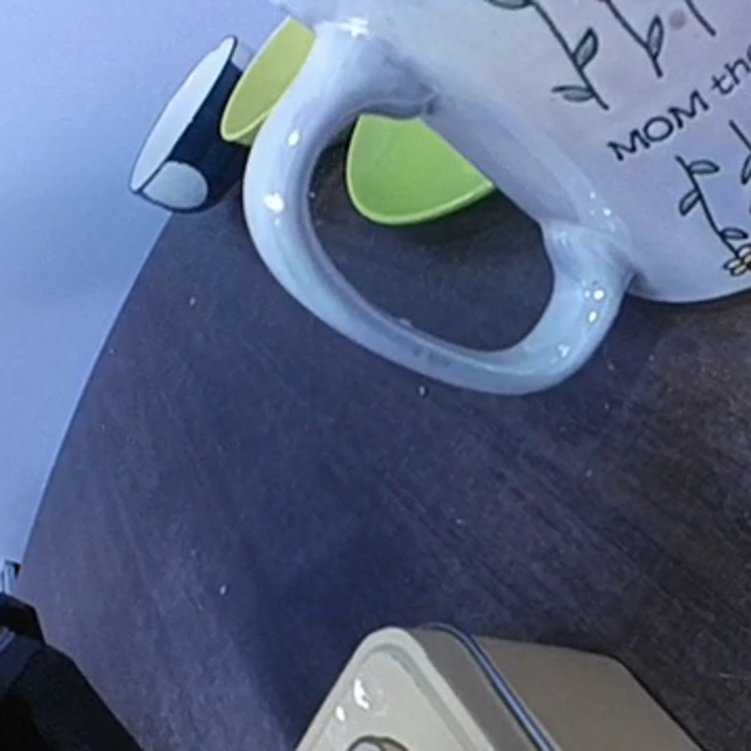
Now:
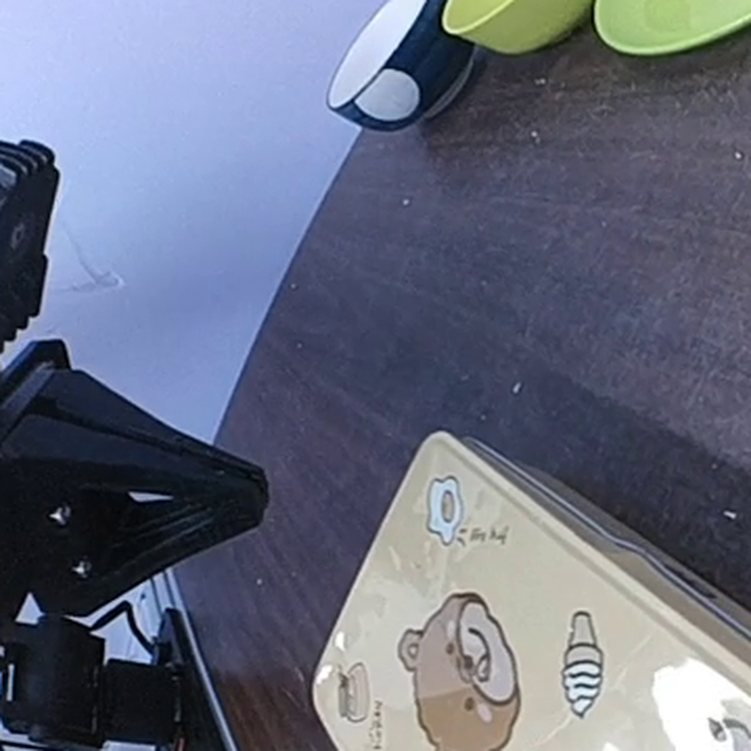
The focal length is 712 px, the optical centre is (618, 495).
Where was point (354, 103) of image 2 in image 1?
[145, 190]
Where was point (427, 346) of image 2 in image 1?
[176, 496]
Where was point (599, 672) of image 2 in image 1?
out of view
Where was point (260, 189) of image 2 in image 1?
[96, 230]
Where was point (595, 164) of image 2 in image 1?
[318, 339]
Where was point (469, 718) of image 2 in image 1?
out of view
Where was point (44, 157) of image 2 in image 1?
moved
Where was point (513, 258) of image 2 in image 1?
[241, 429]
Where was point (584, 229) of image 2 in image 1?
[292, 425]
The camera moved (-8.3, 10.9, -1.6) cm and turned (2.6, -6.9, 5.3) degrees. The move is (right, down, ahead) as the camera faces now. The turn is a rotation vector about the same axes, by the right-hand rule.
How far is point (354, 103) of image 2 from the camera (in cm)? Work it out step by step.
Match in image 1: (145, 190)
Lens distortion: too large to triangulate
Depth ≈ 37.8 cm
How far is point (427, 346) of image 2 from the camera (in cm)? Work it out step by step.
Match in image 1: (176, 496)
Lens distortion: too large to triangulate
Depth ≈ 34.6 cm
